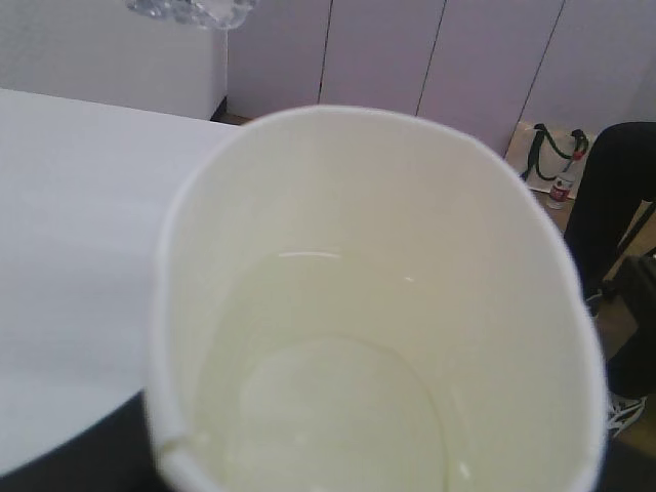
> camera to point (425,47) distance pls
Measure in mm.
It's about 1706 millimeters away.
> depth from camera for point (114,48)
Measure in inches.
The depth is 39.7 inches.
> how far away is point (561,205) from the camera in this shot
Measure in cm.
It's about 187.5 centimeters away.
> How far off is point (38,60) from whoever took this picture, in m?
0.788 meters from the camera.
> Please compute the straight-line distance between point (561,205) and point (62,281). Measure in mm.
1878 millimeters
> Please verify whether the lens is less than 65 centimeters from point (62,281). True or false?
true
